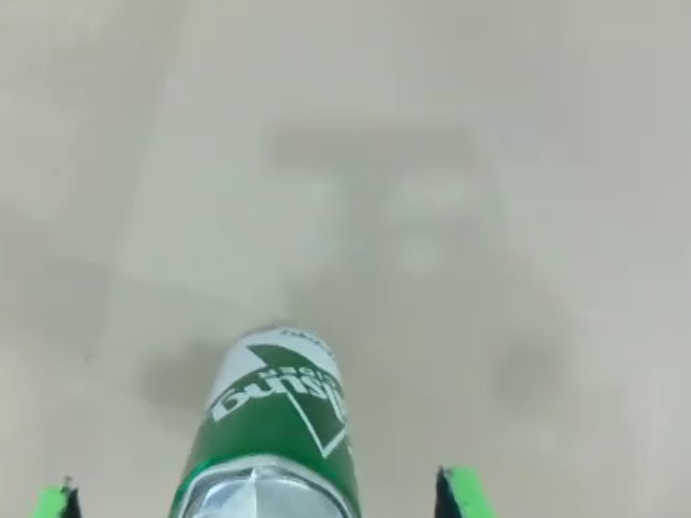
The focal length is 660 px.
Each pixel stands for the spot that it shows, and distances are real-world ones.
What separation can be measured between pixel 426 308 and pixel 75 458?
177mm

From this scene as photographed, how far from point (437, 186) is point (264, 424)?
0.468 ft

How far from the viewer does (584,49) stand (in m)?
0.27

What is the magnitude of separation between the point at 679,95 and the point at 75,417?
0.32 meters

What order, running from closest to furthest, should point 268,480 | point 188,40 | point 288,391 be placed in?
point 268,480 < point 288,391 < point 188,40

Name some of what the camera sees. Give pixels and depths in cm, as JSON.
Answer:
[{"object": "upright green can", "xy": [264, 486], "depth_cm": 14.5}]

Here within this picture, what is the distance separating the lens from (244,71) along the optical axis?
0.861ft

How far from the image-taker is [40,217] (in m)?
0.27

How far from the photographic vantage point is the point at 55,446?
277 mm

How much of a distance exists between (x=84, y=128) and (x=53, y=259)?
6.0 cm

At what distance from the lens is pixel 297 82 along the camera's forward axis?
0.26m

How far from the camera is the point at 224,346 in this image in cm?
27.5

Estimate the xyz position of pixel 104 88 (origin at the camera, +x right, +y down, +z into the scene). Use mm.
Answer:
(-102, -75, 260)

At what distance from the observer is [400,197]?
271mm

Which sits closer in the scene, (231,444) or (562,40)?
(231,444)

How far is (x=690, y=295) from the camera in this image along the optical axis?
28.2 cm

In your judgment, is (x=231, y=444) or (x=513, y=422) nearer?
(x=231, y=444)

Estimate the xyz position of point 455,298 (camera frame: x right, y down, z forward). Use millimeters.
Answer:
(47, 17, 277)
